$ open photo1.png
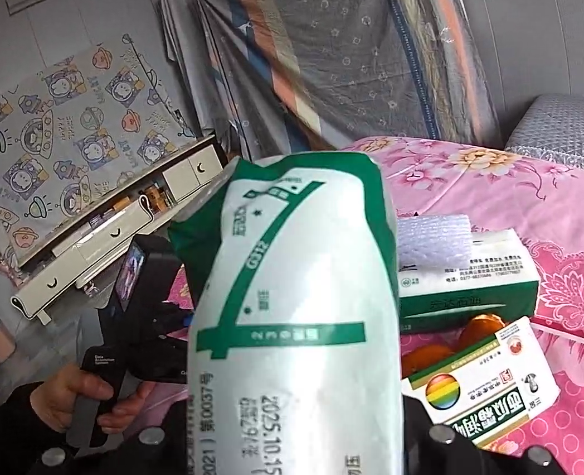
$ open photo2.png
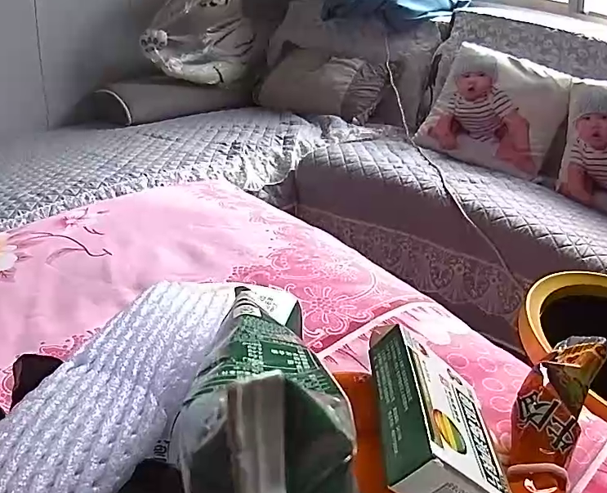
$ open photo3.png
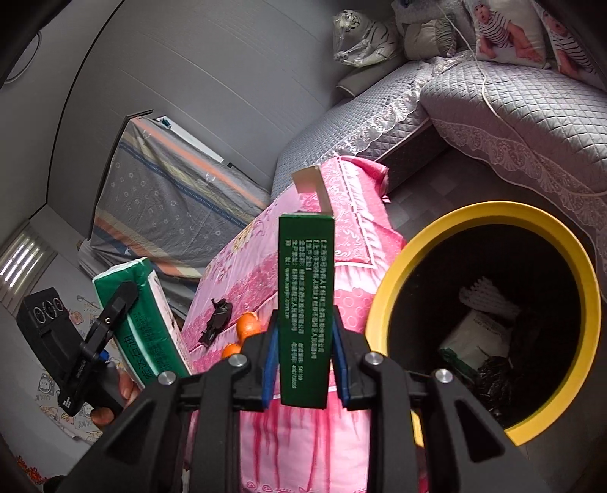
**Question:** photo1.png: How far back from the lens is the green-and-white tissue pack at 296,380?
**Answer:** I'd estimate 0.067 metres.

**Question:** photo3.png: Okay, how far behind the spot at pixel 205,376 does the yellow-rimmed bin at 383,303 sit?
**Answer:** Close to 0.202 metres.

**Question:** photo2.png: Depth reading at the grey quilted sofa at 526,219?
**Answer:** I'd estimate 0.953 metres.

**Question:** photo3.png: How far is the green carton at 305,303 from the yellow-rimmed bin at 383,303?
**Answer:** About 0.200 metres apart.

